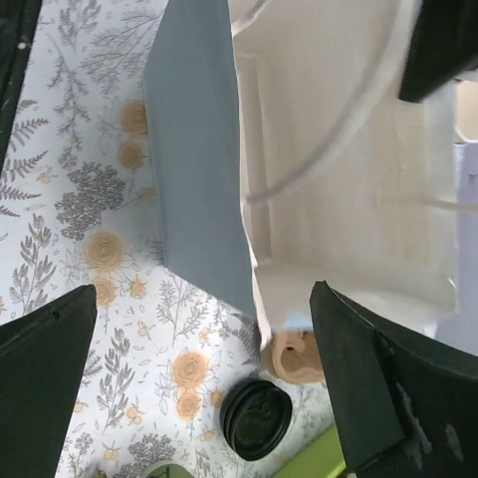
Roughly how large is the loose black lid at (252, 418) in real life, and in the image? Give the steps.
Real size: about 8.9 cm
Endpoints: (232, 449), (275, 385)
Apparent size = sqrt((275 - 232)^2 + (449 - 385)^2) = 77 px
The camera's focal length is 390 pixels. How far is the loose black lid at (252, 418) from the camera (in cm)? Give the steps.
Depth = focal length * real size / apparent size = 390 * 8.9 / 77 = 45.1 cm
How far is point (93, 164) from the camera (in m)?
0.400
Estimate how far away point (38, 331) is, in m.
0.099
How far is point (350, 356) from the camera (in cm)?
11.0
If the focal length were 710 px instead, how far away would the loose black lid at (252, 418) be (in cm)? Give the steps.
Depth = focal length * real size / apparent size = 710 * 8.9 / 77 = 82.1 cm
